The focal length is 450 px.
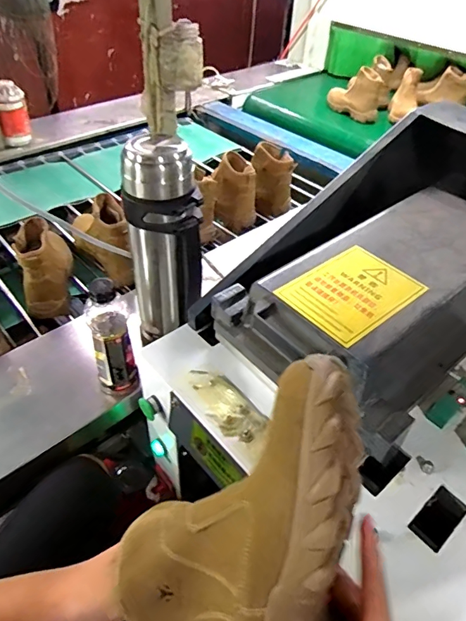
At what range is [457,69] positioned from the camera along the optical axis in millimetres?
1829

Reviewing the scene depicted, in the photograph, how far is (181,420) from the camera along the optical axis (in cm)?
66.7

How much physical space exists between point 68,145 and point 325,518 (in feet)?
5.14

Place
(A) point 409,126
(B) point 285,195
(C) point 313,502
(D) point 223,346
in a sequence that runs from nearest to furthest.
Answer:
(C) point 313,502 → (D) point 223,346 → (A) point 409,126 → (B) point 285,195

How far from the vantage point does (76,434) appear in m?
0.75

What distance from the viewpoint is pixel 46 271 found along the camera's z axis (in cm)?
88.7

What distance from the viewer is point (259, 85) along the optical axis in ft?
6.75

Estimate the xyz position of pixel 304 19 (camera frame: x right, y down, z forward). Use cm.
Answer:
(33.8, -138.3, 210.0)

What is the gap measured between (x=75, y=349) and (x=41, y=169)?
0.77m

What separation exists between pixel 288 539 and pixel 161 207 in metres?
0.47

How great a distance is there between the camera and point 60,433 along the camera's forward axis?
74.2 centimetres

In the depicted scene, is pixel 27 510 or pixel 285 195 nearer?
pixel 27 510

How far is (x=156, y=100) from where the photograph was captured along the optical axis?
2.355 ft

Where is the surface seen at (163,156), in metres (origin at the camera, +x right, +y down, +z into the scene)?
(-0.096, -0.213, 0.613)

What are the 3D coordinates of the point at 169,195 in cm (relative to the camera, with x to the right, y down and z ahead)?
(-9.1, -16.6, 63.9)

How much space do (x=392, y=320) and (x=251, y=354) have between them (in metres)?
0.21

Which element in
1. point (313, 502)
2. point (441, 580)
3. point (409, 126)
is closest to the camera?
point (313, 502)

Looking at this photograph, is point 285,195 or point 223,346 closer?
point 223,346

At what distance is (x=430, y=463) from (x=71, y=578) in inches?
16.62

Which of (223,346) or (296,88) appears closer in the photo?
(223,346)

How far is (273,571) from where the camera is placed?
0.30 metres

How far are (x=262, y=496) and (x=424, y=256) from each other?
1.612 feet

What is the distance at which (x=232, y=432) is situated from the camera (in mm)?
593
